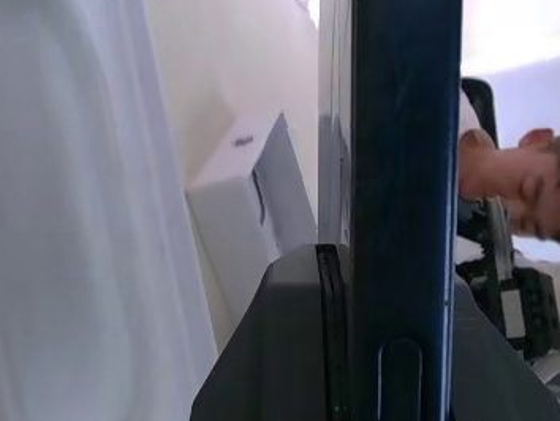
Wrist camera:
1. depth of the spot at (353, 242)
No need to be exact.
~6 centimeters.
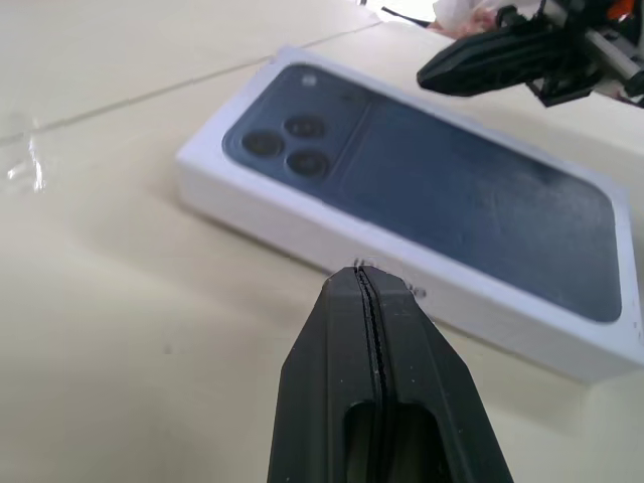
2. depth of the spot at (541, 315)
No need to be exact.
~12 centimeters.
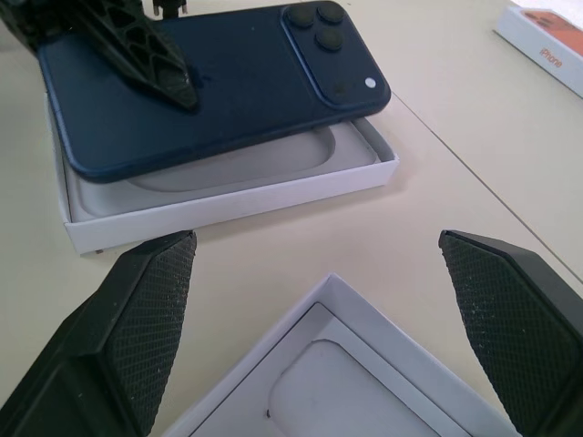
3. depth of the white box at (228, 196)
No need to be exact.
~18 centimeters.
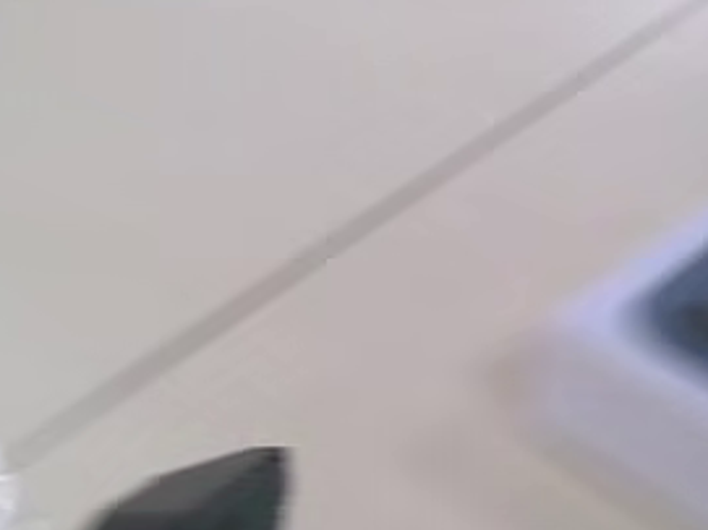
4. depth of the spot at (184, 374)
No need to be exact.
~21 centimeters.
